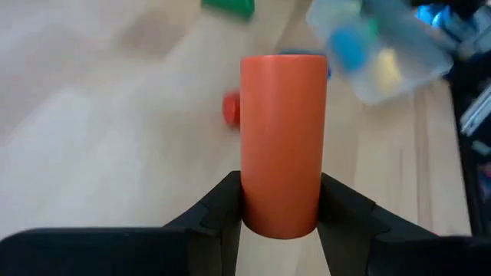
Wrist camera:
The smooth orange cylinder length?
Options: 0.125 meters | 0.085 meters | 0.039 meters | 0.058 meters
0.058 meters
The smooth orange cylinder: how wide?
0.027 meters
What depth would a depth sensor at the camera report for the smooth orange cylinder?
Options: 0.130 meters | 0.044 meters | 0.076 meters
0.076 meters
